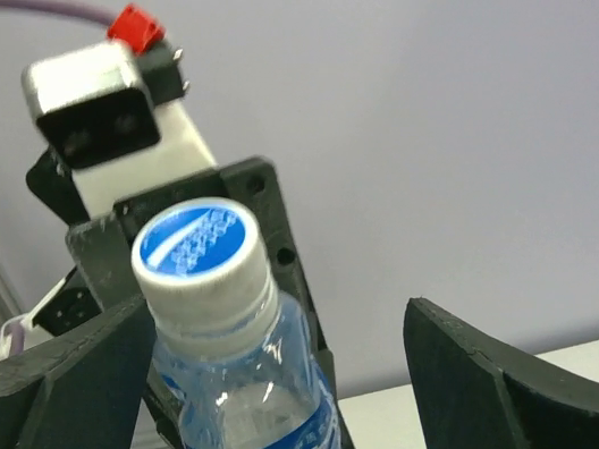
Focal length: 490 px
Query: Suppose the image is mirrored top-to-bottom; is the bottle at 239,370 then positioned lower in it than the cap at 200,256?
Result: no
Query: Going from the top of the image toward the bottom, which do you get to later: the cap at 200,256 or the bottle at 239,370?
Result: the bottle
